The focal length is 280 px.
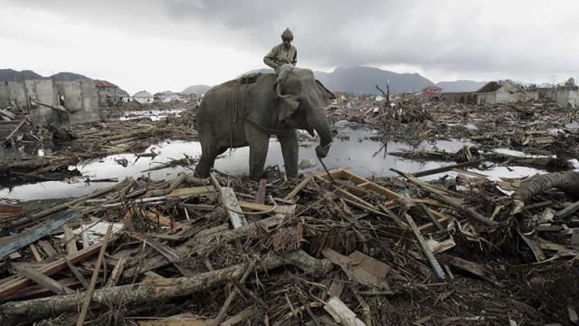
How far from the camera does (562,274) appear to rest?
2.63 meters

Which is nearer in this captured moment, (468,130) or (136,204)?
(136,204)

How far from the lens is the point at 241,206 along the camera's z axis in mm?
3770

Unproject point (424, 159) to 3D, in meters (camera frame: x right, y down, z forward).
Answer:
(4.78, -0.11, 9.88)

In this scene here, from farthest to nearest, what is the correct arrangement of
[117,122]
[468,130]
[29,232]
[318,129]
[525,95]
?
[525,95] > [117,122] > [468,130] > [318,129] > [29,232]

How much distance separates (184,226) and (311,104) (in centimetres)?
270

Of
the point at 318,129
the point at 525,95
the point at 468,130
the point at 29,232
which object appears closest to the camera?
the point at 29,232

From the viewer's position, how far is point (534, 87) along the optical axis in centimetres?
4222

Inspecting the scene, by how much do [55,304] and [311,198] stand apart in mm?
3039

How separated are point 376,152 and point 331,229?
29.1ft

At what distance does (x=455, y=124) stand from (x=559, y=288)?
18944 millimetres

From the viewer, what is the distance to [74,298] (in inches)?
95.2

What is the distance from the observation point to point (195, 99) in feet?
235

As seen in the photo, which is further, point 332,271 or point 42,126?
point 42,126

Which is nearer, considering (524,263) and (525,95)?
(524,263)

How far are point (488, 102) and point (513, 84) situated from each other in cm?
419

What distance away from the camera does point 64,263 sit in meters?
2.85

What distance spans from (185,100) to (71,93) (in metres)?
61.2

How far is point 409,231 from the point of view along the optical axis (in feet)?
10.8

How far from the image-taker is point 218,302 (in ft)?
8.73

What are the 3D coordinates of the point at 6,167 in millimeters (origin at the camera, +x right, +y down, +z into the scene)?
(-8060, 142, 7977)

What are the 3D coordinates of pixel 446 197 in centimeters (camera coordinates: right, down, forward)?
(254, 56, 454)

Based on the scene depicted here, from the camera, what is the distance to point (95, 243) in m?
3.22
